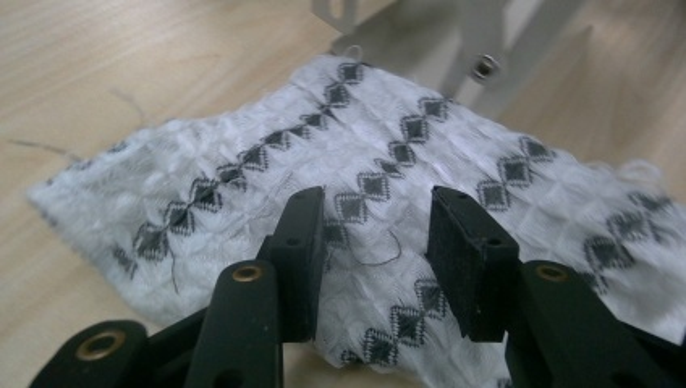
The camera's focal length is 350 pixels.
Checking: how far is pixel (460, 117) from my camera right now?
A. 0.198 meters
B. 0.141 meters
B
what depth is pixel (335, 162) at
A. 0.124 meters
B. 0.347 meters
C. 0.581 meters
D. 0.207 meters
A
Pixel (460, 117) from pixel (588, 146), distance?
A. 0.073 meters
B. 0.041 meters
A
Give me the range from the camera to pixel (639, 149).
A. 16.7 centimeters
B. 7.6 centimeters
A
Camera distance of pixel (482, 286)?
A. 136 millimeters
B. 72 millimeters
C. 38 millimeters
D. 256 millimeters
B
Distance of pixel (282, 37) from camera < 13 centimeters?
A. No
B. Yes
A
